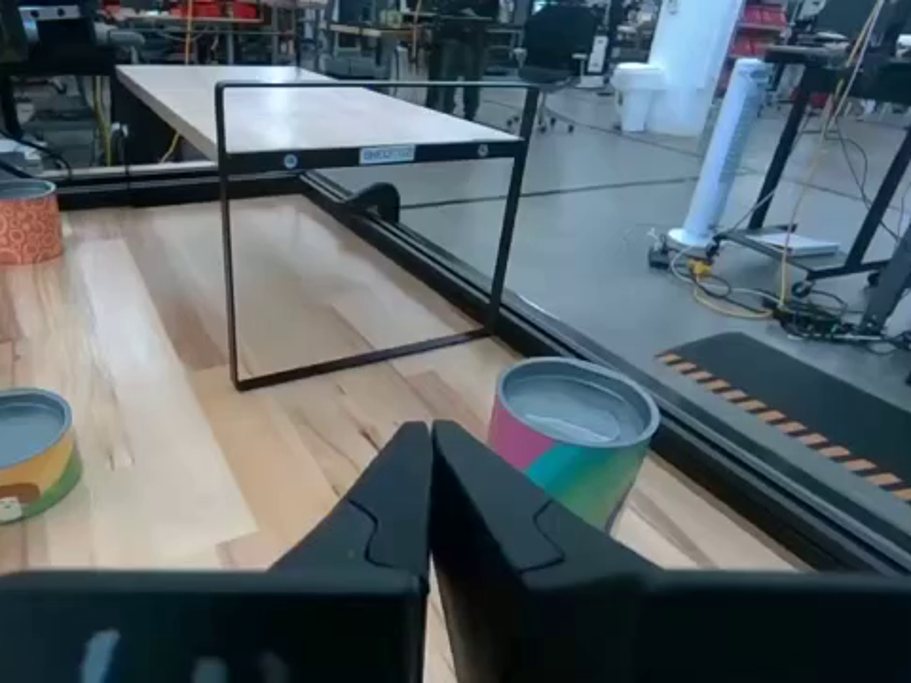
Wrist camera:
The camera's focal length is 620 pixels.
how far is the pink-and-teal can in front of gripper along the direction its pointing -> It's 5.2 in.
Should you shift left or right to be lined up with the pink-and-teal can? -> Easy: right.
